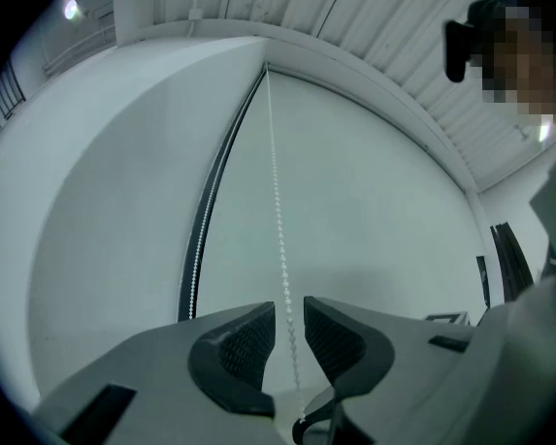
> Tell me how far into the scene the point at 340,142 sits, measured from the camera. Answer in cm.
45 centimeters
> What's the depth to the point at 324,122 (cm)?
48 centimeters
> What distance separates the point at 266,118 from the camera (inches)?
16 inches
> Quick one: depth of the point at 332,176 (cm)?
36 centimeters
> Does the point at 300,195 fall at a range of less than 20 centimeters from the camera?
No
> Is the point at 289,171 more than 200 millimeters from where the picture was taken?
Yes
